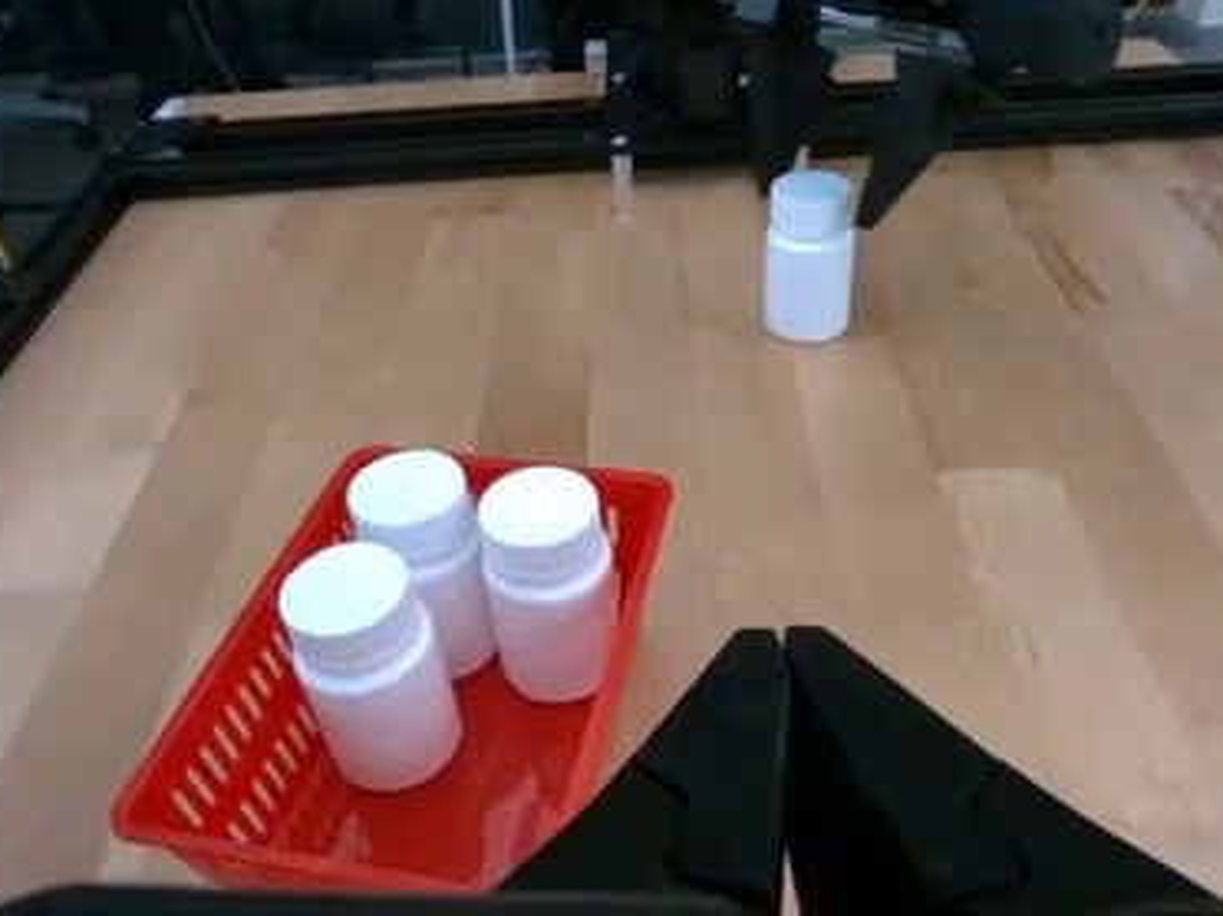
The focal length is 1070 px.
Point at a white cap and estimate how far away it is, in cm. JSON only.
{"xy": [545, 542], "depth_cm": 31.2}
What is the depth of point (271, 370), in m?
0.517
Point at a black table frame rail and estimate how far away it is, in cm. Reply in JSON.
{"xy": [179, 156], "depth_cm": 68.6}
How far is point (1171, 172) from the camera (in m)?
0.634
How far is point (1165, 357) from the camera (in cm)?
49.0
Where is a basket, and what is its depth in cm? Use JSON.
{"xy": [235, 799], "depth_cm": 29.9}
